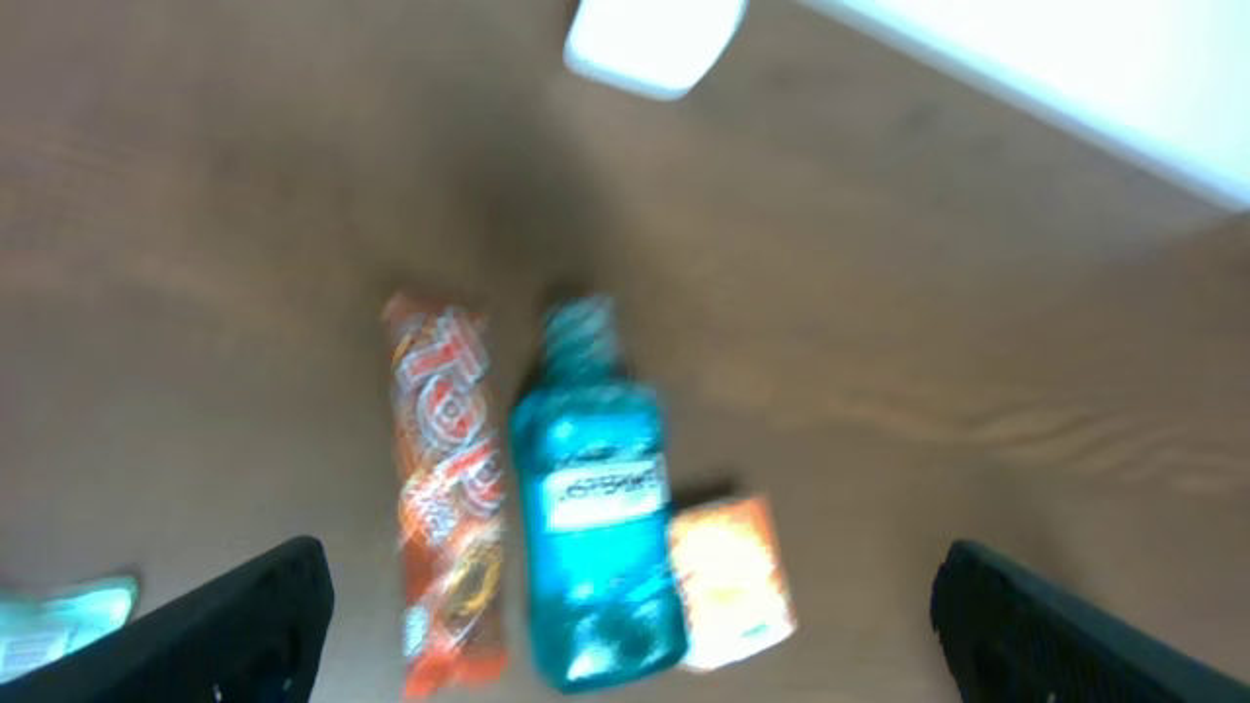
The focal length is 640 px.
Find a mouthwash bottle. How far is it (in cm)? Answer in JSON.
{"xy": [588, 422], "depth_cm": 30.0}
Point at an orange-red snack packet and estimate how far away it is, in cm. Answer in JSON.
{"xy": [444, 432], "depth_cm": 28.0}
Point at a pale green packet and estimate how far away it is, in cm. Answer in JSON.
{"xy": [49, 625], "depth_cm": 22.6}
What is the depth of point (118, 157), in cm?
28.1
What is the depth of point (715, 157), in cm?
42.5
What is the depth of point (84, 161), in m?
0.28
